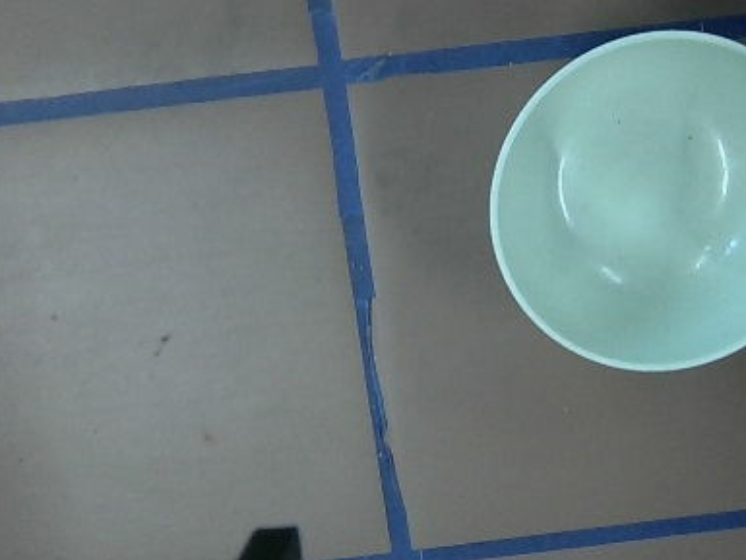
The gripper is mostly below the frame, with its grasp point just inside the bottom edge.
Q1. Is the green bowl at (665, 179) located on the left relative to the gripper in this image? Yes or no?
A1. no

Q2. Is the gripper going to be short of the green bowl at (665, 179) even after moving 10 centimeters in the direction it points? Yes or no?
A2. yes

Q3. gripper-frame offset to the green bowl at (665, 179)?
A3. 5.8 centimeters right; 4.8 centimeters up; 24.3 centimeters forward

